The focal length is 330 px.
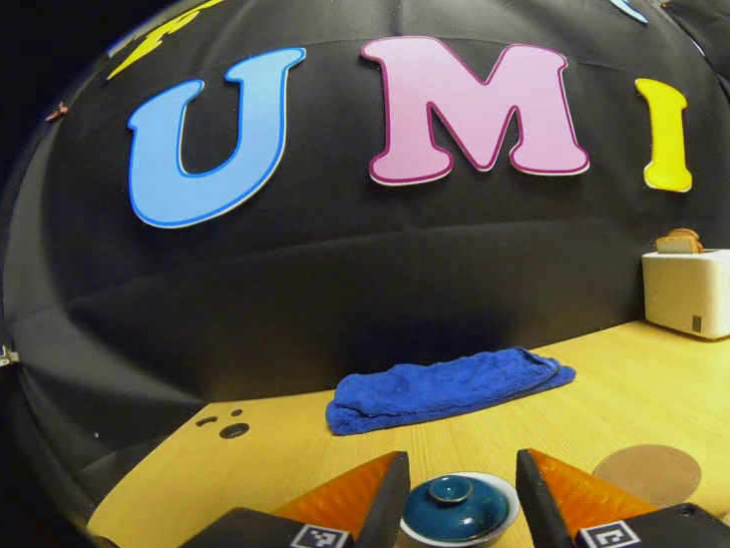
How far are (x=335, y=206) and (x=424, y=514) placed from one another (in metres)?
0.417

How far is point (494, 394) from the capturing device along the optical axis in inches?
14.02

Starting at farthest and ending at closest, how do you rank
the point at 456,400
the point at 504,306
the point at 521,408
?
the point at 504,306, the point at 456,400, the point at 521,408

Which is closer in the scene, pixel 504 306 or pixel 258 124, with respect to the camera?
pixel 258 124

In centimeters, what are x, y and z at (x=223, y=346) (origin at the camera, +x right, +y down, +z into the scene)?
(-25.6, 13.2, 51.3)

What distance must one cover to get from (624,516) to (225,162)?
21.45 inches

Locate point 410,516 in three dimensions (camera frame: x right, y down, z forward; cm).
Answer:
(1.4, 15.7, 13.3)

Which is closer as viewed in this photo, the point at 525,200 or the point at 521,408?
the point at 521,408

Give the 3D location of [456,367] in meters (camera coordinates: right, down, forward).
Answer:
(0.142, 0.170, 0.471)

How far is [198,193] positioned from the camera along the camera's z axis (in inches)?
16.49

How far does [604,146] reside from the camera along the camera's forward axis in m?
0.397

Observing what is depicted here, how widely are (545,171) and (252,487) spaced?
0.627 m

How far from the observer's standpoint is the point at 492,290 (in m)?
0.470

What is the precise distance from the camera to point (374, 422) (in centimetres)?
37.1

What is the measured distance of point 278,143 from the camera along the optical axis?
41.9 cm

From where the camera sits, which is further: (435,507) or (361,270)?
(361,270)

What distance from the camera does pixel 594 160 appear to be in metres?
0.405

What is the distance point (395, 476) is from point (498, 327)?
42.8 cm

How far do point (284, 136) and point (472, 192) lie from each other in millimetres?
292

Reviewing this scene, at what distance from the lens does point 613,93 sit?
36.9 centimetres

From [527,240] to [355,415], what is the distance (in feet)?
1.282

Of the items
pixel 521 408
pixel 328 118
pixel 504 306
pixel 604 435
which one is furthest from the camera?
pixel 504 306

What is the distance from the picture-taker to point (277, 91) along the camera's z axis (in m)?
0.400
